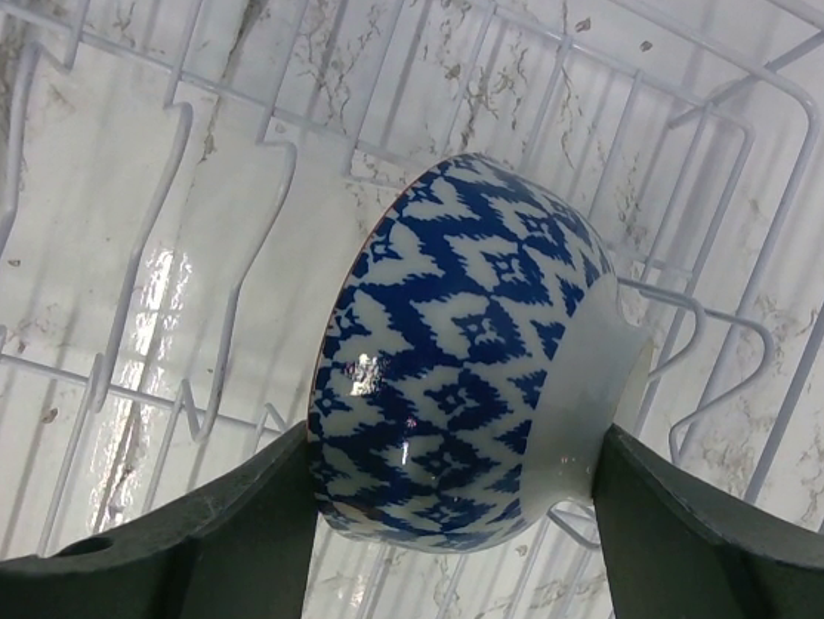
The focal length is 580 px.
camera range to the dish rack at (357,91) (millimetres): 220
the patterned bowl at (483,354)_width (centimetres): 6.8
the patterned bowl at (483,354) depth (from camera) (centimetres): 11.6
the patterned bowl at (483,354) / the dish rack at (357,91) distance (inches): 6.0
